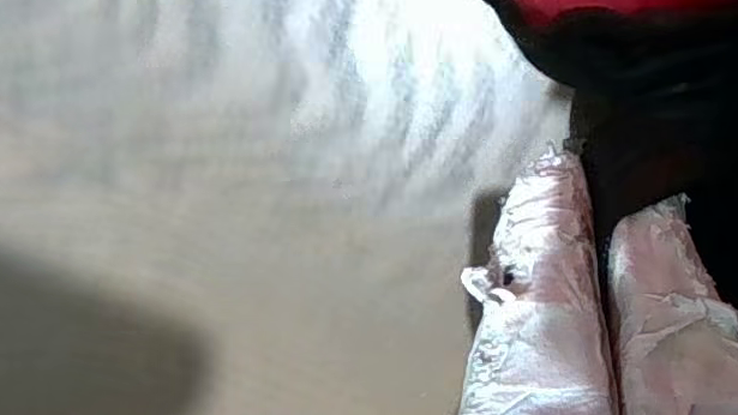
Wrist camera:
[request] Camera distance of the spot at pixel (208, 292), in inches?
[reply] 12.2 inches
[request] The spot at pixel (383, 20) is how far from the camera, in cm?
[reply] 26.8 centimeters
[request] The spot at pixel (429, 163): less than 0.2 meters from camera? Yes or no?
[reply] no
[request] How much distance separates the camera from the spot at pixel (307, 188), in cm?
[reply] 28.9 centimeters
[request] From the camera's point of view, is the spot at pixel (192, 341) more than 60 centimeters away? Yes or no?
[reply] no
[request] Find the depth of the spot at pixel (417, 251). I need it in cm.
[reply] 28.2 centimeters
